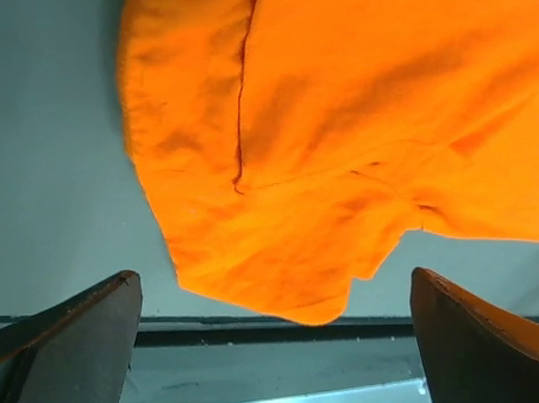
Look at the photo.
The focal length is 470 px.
How much lateral travel brings the tool tip in line with the orange cloth at (333, 93)? (in millimetres)
25 millimeters right

200 millimeters forward along the gripper axis — would that still leave it short of the orange cloth at (333, 93)? (Y/N)
N

